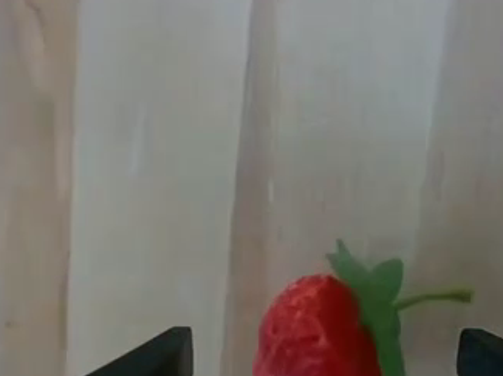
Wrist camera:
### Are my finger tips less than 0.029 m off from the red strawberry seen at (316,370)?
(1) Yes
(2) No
1

